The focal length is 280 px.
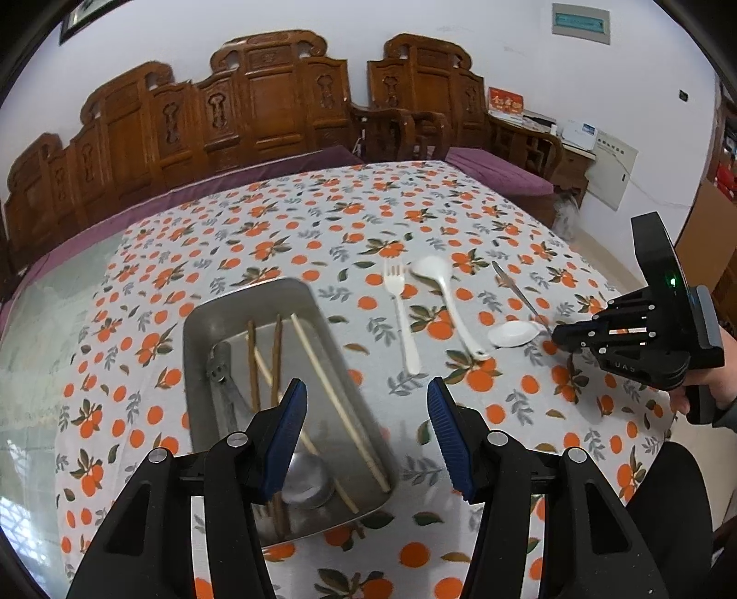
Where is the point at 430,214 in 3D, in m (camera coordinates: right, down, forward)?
(0.109, -0.174, 0.466)

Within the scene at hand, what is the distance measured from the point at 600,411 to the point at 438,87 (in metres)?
1.572

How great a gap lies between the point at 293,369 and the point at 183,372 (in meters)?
0.101

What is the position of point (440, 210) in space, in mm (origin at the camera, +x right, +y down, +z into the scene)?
(131, -187, 478)

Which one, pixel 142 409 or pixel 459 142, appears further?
pixel 459 142

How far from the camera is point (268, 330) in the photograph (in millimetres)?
280

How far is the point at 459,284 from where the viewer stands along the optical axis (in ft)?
1.108

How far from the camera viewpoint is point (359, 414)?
221 mm

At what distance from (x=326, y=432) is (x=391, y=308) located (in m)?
0.150

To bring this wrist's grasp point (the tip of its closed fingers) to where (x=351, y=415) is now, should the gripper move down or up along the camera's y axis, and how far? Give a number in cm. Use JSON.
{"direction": "down", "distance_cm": 4.9}

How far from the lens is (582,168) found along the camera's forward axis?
3.799 ft

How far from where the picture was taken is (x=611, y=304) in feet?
0.672

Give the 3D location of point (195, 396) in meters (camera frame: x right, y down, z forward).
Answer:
(-0.134, 0.064, 0.184)

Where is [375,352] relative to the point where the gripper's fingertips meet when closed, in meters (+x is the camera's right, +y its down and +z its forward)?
(0.007, 0.002, 0.137)

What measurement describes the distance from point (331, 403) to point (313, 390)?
21mm

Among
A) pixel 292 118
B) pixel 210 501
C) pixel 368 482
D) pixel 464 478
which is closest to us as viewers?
pixel 210 501

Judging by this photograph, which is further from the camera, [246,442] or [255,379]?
[255,379]

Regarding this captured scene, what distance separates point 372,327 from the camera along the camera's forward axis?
289mm

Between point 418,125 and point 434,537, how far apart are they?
109.2 centimetres

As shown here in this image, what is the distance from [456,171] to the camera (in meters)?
0.658

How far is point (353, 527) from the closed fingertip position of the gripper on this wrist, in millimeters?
122

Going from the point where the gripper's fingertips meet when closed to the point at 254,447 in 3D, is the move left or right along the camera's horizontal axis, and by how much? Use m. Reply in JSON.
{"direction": "left", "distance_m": 0.035}

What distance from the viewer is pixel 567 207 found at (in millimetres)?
1346

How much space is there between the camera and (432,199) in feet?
1.684

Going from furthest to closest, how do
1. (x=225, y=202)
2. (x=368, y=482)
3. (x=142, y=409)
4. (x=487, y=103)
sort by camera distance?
(x=487, y=103)
(x=225, y=202)
(x=142, y=409)
(x=368, y=482)

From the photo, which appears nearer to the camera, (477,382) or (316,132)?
(477,382)

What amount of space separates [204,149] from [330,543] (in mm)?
1350
